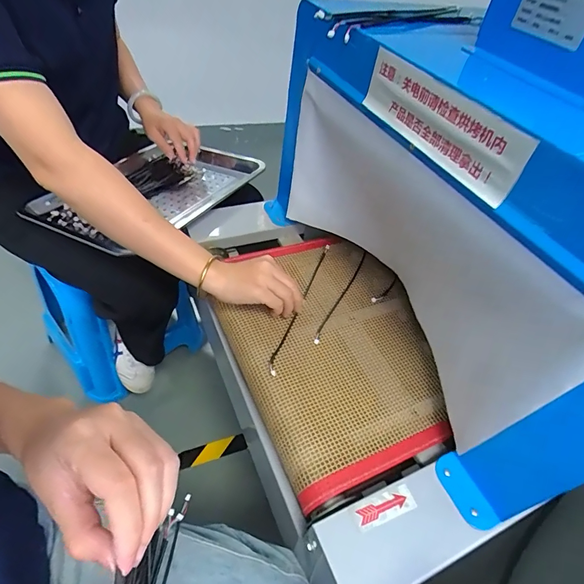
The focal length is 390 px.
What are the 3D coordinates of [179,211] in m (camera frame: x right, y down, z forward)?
(-0.209, -0.149, 0.716)

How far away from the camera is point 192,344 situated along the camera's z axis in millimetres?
1180

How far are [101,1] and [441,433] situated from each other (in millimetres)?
916

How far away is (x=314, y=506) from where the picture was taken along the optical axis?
42.5cm

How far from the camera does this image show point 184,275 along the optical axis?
0.530m

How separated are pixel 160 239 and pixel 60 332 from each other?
71.0 cm

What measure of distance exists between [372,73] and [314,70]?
128 millimetres

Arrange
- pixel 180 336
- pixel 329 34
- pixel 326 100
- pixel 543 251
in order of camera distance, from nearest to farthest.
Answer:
1. pixel 543 251
2. pixel 329 34
3. pixel 326 100
4. pixel 180 336

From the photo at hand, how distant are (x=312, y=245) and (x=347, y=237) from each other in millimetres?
68

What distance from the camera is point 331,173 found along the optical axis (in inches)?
24.10

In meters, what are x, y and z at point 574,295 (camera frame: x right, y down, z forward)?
(0.212, 0.003, 0.290)

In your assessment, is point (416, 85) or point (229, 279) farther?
point (229, 279)

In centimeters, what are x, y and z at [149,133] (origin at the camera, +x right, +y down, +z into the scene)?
(-29.9, -33.5, 81.6)

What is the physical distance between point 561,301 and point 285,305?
1.092 feet

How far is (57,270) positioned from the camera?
2.312 ft

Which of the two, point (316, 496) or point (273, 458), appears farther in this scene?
point (273, 458)

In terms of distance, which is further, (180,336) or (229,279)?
(180,336)

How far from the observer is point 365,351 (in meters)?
0.563

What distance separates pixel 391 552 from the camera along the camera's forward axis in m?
0.384

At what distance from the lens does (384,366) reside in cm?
55.1

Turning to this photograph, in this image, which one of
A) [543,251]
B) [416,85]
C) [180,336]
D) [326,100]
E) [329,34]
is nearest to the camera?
[543,251]

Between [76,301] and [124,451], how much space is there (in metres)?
0.775

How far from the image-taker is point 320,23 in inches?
19.36
